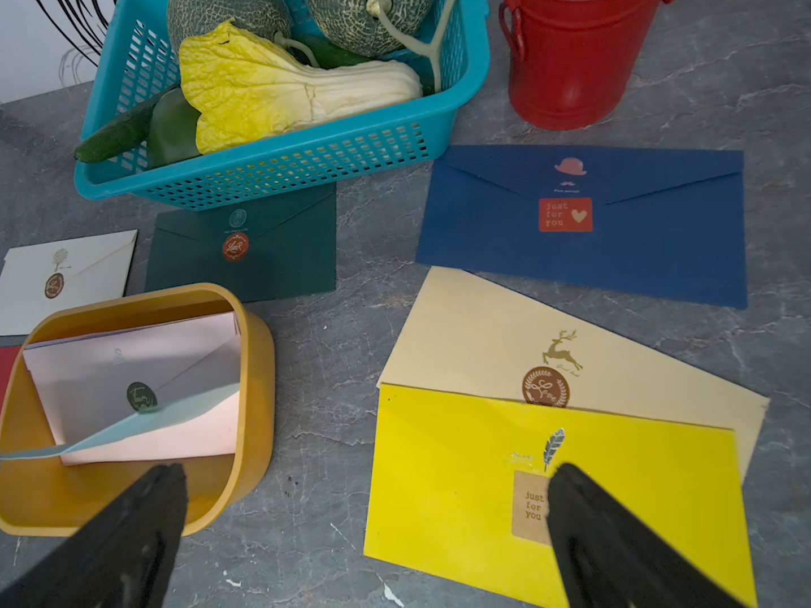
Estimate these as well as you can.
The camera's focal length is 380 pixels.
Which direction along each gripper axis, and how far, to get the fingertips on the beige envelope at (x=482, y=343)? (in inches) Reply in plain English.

Move 3.5 in right, 3.5 in down and 6.8 in forward.

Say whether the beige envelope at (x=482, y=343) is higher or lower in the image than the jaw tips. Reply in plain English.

In the image, the beige envelope at (x=482, y=343) appears higher than the jaw tips.

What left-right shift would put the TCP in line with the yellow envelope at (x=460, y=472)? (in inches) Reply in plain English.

Probably 2.6 in right.

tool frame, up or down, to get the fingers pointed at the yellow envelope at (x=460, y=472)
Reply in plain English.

You'd move down.

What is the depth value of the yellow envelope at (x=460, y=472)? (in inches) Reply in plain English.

10.5 in or so.

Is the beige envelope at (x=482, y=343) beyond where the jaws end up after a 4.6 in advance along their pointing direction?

yes

